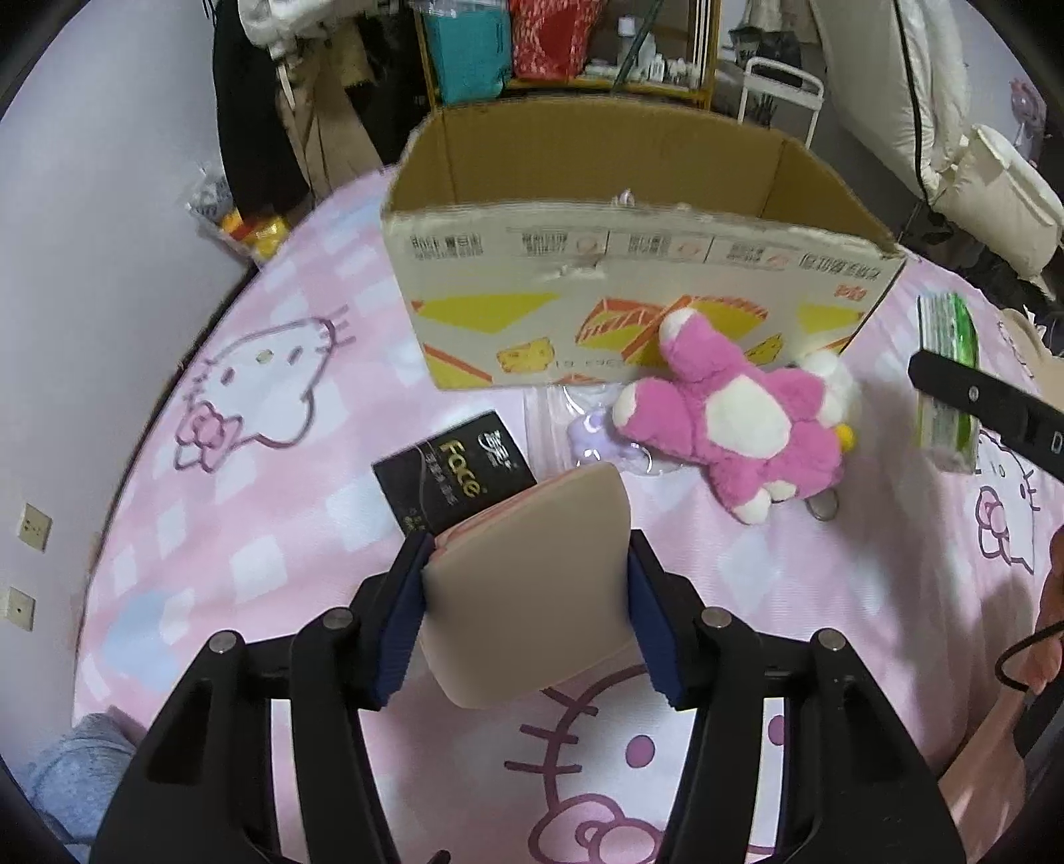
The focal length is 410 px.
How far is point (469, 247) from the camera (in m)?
0.13
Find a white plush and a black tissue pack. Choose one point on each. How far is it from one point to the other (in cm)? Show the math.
White plush: at (832, 381), depth ~ 16.3 cm
Black tissue pack: at (455, 462), depth ~ 17.9 cm
Gap across the image ~ 18.8 cm
Depth gap = 17.9 - 16.3 = 1.6 cm
Total distance = sqrt(gap across the image**2 + depth gap**2) = sqrt(18.8**2 + 1.6**2) = 18.9 cm
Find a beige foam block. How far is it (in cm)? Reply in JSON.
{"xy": [532, 584], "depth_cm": 9.8}
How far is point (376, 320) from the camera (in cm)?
25.4
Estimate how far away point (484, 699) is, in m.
0.10
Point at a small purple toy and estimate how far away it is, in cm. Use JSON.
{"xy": [591, 431], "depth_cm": 20.5}
